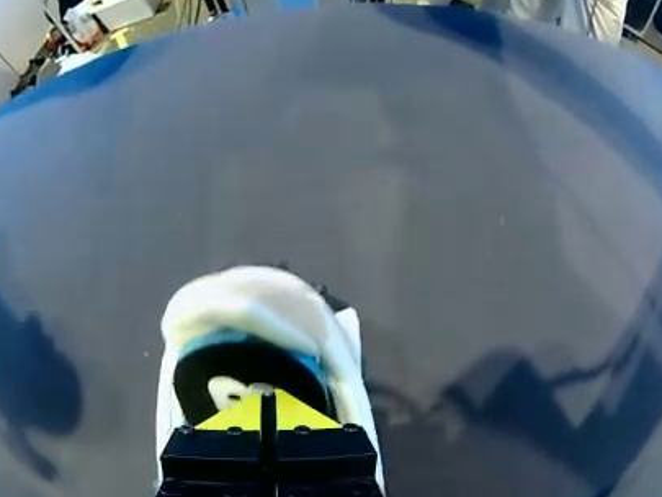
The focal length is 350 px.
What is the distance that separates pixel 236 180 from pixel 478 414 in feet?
0.766

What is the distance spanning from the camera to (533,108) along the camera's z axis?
0.268m

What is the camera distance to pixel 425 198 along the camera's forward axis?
0.237 m

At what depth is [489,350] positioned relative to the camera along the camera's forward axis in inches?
7.89

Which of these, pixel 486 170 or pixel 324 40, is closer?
pixel 486 170

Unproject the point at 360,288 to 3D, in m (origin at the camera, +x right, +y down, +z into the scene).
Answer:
(0.019, 0.025, 0.217)

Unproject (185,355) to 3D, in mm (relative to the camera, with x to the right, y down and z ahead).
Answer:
(-48, 36, 105)

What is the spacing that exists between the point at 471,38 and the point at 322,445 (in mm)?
388

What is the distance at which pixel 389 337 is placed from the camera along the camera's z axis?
0.206 metres

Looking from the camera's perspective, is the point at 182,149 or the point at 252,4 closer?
the point at 182,149

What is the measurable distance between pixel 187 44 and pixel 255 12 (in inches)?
16.40

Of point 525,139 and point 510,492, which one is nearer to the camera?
point 510,492

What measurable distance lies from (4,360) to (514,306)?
425 millimetres

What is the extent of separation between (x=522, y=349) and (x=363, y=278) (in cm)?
12.0

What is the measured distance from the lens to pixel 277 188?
0.797ft

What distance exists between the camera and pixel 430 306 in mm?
212

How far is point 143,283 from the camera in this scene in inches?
8.69

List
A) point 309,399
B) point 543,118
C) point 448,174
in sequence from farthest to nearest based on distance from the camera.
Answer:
point 543,118 → point 448,174 → point 309,399

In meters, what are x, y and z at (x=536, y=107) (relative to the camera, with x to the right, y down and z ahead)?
(0.203, -0.133, 0.268)

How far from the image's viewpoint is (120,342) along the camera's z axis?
20.6cm

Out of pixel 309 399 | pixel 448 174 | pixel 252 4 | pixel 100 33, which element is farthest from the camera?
pixel 100 33

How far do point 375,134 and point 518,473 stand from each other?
10.48 inches

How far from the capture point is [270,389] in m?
0.107
